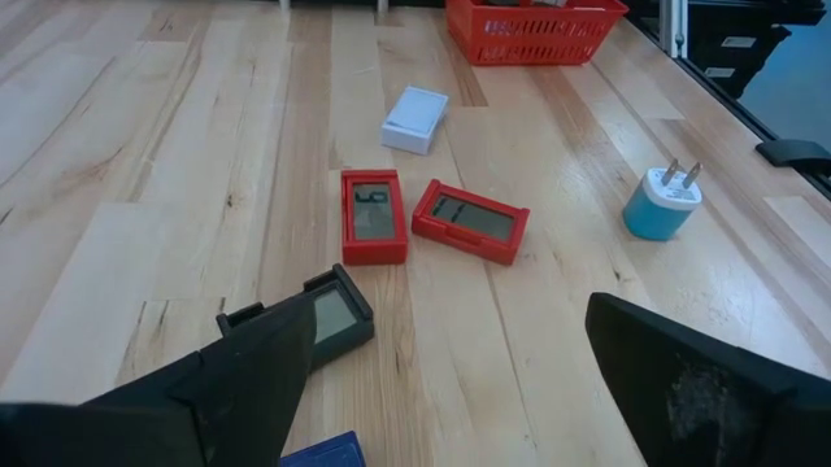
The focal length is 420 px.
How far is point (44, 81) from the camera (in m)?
0.322
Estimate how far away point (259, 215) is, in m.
0.248
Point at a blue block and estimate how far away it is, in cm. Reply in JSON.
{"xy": [344, 445], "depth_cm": 16.0}
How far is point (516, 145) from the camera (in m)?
0.318
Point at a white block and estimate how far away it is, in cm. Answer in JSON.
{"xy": [408, 129], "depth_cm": 29.4}
